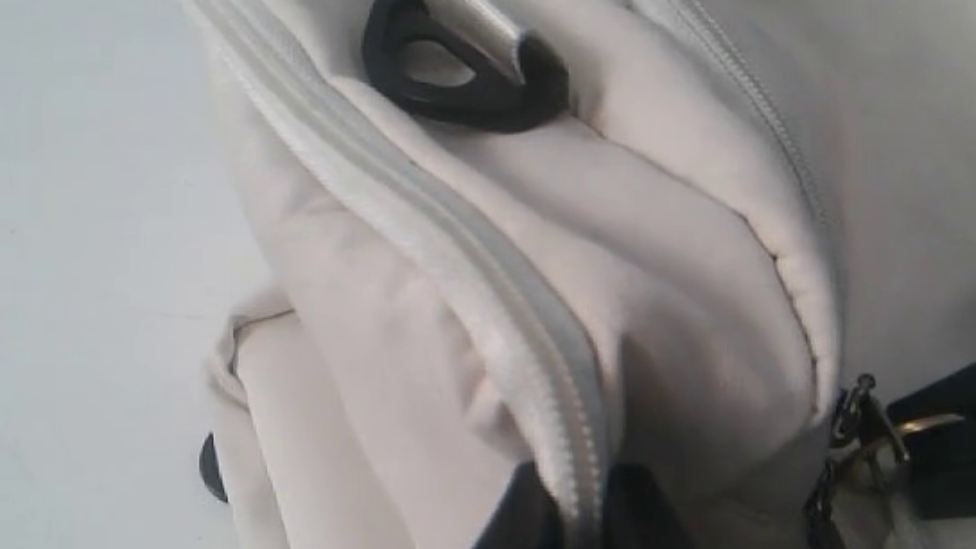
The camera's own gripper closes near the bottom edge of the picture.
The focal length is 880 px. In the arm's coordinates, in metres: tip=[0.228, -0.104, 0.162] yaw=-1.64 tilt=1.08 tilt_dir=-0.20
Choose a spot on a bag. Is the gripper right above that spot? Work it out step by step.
Bag: at (680, 262)
Spot straight below the gripper: (584, 528)
Gap right in the picture ~ 0.011 m
Gap up in the picture ~ 0.037 m
Picture right, in the arm's axes = (cos(yaw), sin(yaw)) = (cos(-1.64), sin(-1.64)) = (-0.069, -0.998)
Picture up, in the arm's axes = (-sin(yaw), cos(yaw)) = (0.998, -0.069)
Move = gap right * picture right + gap up * picture up = 0.011 * (-0.069, -0.998) + 0.037 * (0.998, -0.069) = (0.036, -0.014) m
New position = tip + move = (0.228, -0.104) + (0.036, -0.014) = (0.264, -0.118) m
Length of the move = sqrt(0.036**2 + (-0.014)**2) = 0.039 m
Lined up (within 0.02 m)? 0.039 >= 0.02, so no
